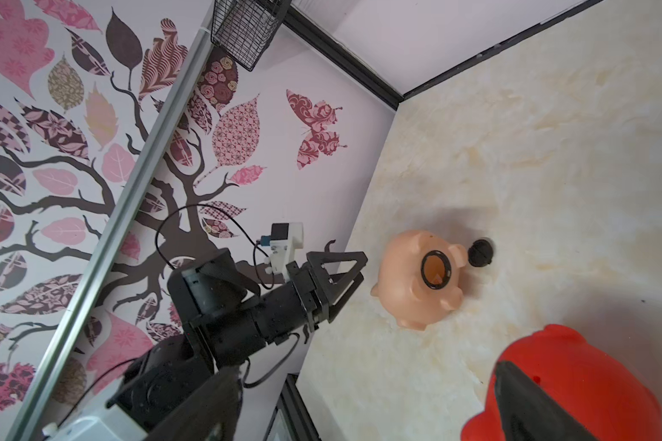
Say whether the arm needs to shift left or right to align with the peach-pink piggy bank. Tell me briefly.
Right.
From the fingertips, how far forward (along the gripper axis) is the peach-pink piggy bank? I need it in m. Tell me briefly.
Approximately 0.200 m.
